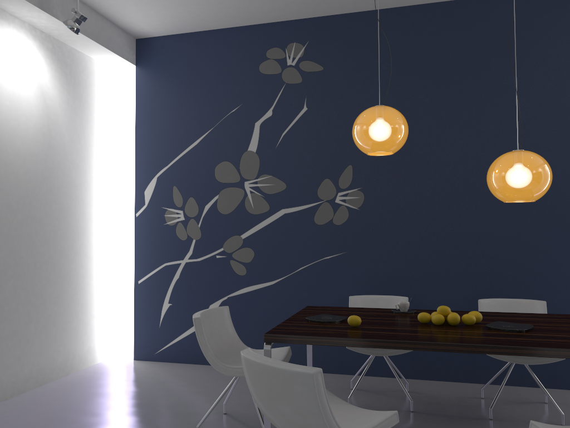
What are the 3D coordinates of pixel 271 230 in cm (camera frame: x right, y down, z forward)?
(-13, 16, 495)

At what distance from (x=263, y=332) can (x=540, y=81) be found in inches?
136

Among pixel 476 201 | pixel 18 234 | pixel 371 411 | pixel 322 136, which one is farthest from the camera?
pixel 322 136

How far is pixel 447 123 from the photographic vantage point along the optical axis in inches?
179

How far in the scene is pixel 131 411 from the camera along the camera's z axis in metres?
3.76

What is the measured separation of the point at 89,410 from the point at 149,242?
1.94 meters

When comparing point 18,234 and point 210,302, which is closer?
point 18,234

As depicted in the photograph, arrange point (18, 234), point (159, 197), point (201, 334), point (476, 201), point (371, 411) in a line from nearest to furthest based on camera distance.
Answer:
point (371, 411) → point (201, 334) → point (18, 234) → point (476, 201) → point (159, 197)

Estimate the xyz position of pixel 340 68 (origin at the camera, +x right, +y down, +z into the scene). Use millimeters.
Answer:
(548, -1426, 4835)

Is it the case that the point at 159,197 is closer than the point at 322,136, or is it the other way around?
the point at 322,136

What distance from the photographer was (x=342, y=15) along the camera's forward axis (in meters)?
4.85

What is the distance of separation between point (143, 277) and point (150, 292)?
18cm

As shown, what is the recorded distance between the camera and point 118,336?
18.2 ft

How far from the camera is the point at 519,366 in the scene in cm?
432

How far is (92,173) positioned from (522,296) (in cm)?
433

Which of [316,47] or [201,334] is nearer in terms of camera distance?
[201,334]

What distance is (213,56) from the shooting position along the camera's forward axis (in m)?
5.20

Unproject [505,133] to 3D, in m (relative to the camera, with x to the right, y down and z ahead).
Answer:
(1.98, -0.72, 4.42)

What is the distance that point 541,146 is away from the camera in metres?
4.34

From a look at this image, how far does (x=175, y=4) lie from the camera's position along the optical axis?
4629mm

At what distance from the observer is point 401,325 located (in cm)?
301

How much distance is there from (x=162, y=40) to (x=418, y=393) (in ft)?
14.3

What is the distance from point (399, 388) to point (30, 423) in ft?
9.59
